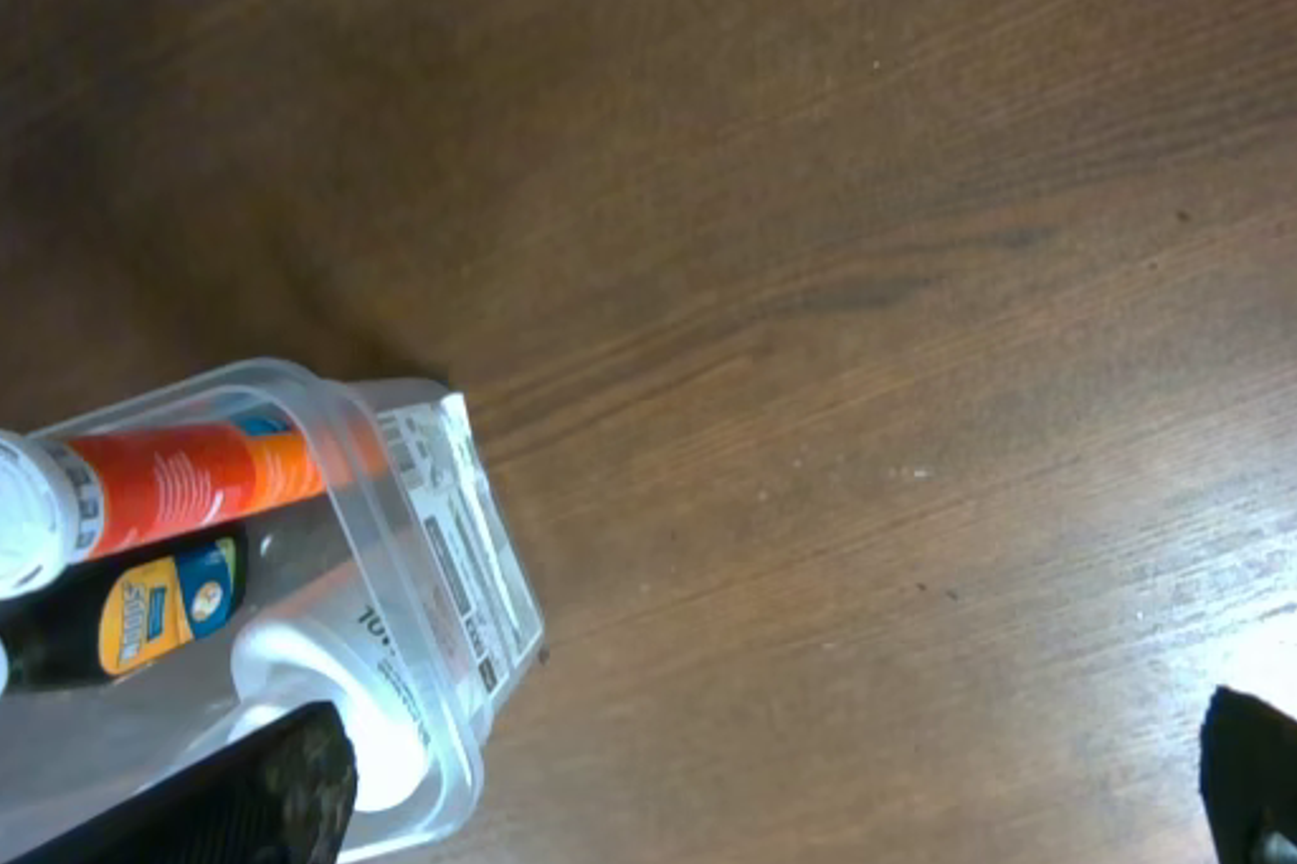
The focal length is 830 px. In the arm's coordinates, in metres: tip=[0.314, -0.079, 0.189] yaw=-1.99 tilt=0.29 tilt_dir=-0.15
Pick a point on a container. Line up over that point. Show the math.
Container: pixel (125, 730)
Going straight down, the gripper lands at: (792, 464)
Error right in the image ≈ -0.269 m
Error up in the image ≈ -0.116 m
Image right, in the arm's axes = (cos(yaw), sin(yaw)) = (cos(-1.99), sin(-1.99)) = (-0.407, -0.913)
Image up, in the arm's axes = (-sin(yaw), cos(yaw)) = (0.913, -0.407)
Move = error right × image right + error up × image up = -0.269 × (-0.407, -0.913) + (-0.116) × (0.913, -0.407) = (0.004, 0.293) m
Target = tip + move = (0.314, -0.079) + (0.004, 0.293) = (0.318, 0.214) m
Distance to move = √(0.004² + 0.293²) = 0.293 m
Lined up before the move (within 0.02 m)? 0.293 ≥ 0.02, so no
